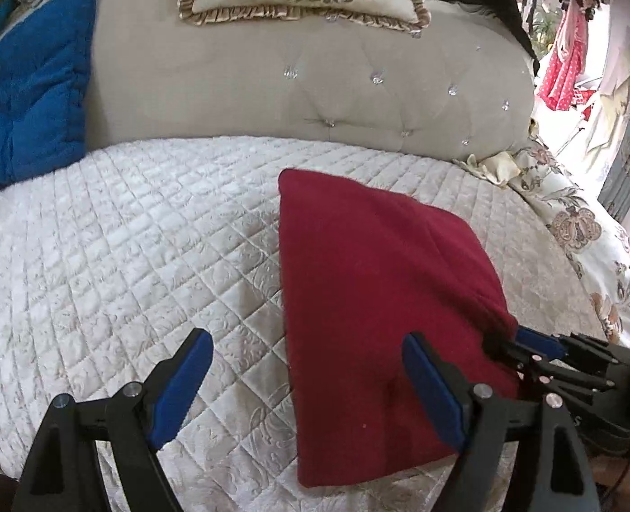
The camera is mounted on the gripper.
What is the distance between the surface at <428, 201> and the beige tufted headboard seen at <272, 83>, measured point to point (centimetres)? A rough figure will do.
34
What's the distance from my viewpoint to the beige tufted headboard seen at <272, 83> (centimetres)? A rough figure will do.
42
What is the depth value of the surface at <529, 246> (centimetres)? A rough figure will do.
35
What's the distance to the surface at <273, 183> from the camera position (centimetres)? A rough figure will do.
36
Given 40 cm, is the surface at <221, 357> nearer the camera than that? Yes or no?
yes
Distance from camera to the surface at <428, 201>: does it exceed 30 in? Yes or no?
no
